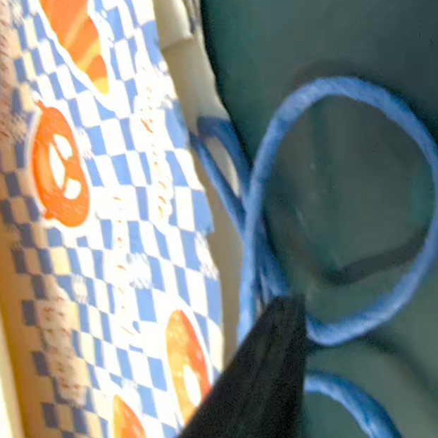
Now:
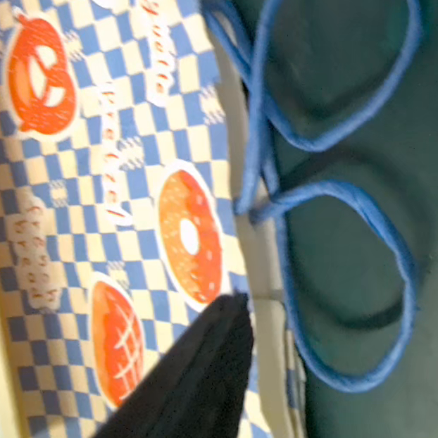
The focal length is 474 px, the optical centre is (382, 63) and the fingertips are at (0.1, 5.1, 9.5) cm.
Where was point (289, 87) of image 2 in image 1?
[296, 238]
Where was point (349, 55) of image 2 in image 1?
[365, 216]
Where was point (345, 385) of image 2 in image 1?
out of view
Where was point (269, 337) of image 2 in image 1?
out of view
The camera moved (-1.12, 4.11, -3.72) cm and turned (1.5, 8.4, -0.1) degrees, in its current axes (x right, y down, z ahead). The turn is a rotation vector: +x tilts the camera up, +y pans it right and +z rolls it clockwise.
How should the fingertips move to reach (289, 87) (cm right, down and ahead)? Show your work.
Match in image 1: (296, 238)
Lens distortion: small
Without the rotation = (296, 238) rotated by (-1.5, -8.4, 0.1) degrees = (220, 259)
Disparity in y = 259 - 87 = 172 px
Pixels from centre = 259 - 63 = 196 px
Depth = (focal length × move down - pixels from centre × move ahead) / disparity = (474 × 4.11 - 196 × (-3.72)) / 172 = (1948.14 - (-729.12)) / 172 = 2677.26 / 172 = 15.6 cm
Right of the camera = (x - centre x) × depth / focal length = (289 - 382) × 15.6 / 474 = -3.1 cm
Down from the camera = (y - centre y) × depth / focal length = (87 - 63) × 15.6 / 474 = 0.8 cm
From the fingertips = (right, down, depth) - fingertips = (-3.1, 0.8, 15.6) - (0.1, 5.1, 9.5) = (-3.2, -4.3, 6.1) cm
Is that point where the fingertips would close? no
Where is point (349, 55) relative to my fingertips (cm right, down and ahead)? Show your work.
Match in image 1: (365, 216)
Lens distortion: small
Without the rotation = (365, 216) rotated by (-1.5, -8.4, 0.1) degrees = (294, 232)
Disparity in y = 232 - 55 = 177 px
Pixels from centre = 232 - 63 = 169 px
Depth = (focal length × move down - pixels from centre × move ahead) / disparity = (474 × 4.11 - 169 × (-3.72)) / 177 = (1948.14 - (-628.68)) / 177 = 2576.82 / 177 = 14.6 cm
Right of the camera = (x - centre x) × depth / focal length = (349 - 382) × 14.6 / 474 = -1.0 cm
Down from the camera = (y - centre y) × depth / focal length = (55 - 63) × 14.6 / 474 = -0.2 cm
From the fingertips = (right, down, depth) - fingertips = (-1.0, -0.2, 14.6) - (0.1, 5.1, 9.5) = (-1.1, -5.3, 5.1) cm
Is that point where the fingertips would close? no
